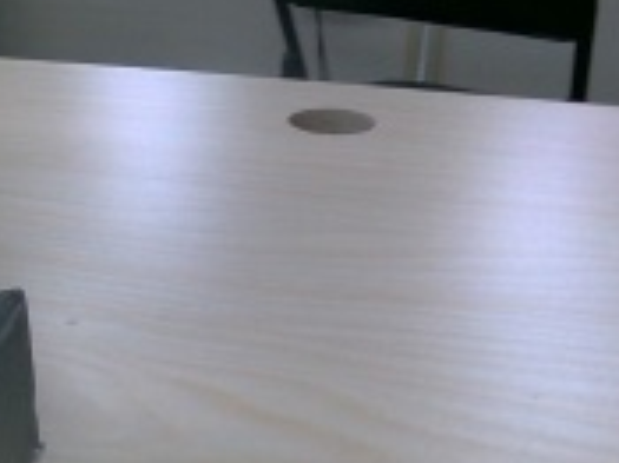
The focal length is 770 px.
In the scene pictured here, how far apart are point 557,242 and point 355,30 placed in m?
1.293

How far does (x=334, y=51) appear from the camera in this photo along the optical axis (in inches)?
61.77

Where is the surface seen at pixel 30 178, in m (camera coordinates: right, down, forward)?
(-0.130, -0.024, 0.352)

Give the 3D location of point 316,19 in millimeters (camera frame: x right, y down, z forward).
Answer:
(11, -409, 1523)

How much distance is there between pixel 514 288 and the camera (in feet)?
0.914

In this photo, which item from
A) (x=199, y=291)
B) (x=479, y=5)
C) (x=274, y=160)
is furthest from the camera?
(x=479, y=5)

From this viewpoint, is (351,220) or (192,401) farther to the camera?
(351,220)

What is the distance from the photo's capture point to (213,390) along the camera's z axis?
215 millimetres

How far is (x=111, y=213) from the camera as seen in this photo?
12.66 inches

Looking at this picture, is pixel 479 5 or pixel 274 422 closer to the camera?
pixel 274 422

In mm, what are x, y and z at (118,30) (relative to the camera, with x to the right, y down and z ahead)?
(-415, -434, 1674)

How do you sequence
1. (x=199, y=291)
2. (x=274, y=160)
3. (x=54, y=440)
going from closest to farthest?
1. (x=54, y=440)
2. (x=199, y=291)
3. (x=274, y=160)

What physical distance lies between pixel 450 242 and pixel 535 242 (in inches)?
1.37

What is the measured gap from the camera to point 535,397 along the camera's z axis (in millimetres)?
219

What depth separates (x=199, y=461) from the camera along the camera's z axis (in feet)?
0.617

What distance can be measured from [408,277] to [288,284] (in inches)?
1.74

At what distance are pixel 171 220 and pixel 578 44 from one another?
0.781 m

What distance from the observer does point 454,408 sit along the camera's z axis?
213mm

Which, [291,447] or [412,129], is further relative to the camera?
[412,129]

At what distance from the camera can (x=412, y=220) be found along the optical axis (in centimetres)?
32.8

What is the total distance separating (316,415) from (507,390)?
0.187 feet

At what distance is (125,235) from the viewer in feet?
0.996
